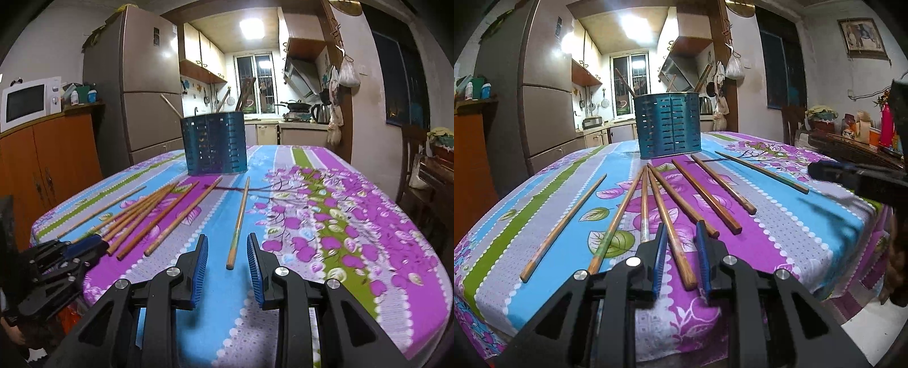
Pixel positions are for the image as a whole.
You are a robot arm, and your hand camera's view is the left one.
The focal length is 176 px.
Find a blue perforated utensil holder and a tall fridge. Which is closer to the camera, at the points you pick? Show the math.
Blue perforated utensil holder: pixel (216, 144), depth ≈ 37.2 cm
Tall fridge: pixel (136, 85), depth ≈ 77.3 cm
Depths: 37.2 < 77.3
Closer: blue perforated utensil holder
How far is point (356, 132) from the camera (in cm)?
100.8
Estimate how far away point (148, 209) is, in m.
0.259
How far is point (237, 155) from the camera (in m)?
0.382
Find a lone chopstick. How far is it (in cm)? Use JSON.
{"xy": [240, 215], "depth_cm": 22.0}
